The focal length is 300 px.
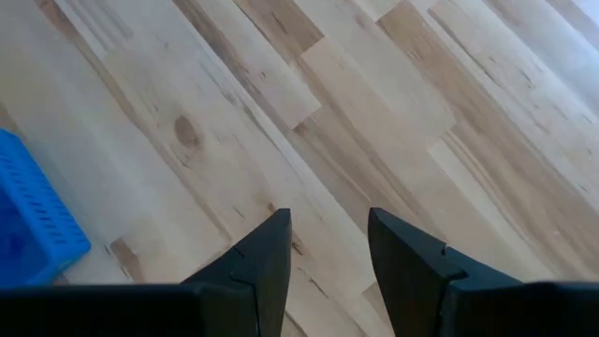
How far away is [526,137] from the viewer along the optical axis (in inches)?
10.34

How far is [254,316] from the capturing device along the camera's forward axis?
0.186 ft

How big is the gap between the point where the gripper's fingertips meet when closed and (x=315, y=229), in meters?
0.152

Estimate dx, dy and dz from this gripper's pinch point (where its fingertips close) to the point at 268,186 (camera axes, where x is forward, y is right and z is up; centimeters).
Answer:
(15.4, -4.2, 0.3)

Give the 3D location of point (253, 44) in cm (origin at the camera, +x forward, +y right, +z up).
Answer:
(27.9, -4.8, 11.4)

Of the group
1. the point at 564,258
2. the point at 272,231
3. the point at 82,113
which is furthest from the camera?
the point at 82,113

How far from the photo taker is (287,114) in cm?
27.0

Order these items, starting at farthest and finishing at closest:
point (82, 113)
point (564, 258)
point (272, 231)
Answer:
point (82, 113) → point (564, 258) → point (272, 231)

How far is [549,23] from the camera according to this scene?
275 millimetres

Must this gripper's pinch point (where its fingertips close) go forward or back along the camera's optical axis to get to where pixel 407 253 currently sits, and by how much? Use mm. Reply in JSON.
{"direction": "back", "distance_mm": 35}

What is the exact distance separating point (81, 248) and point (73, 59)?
0.574 feet

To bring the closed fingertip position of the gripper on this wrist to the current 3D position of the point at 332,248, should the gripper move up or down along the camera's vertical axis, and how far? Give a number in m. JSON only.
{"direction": "down", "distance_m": 0.048}

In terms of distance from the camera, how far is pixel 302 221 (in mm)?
259

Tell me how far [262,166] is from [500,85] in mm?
223

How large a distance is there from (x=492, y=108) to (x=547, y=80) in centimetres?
5.6

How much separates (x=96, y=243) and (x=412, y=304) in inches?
11.00

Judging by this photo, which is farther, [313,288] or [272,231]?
[313,288]

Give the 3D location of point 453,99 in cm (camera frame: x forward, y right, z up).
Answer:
(26.8, 13.2, 6.1)

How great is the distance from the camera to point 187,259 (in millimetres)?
257

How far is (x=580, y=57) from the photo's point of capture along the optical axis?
0.270 m

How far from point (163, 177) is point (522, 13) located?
0.357m

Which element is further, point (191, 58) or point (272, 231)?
point (191, 58)

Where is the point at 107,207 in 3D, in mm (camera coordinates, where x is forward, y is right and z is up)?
(264, -173, -34)

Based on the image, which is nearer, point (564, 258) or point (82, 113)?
point (564, 258)

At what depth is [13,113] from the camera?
27.6 centimetres

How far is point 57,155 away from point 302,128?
0.222 m

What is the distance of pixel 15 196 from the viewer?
21.1 centimetres
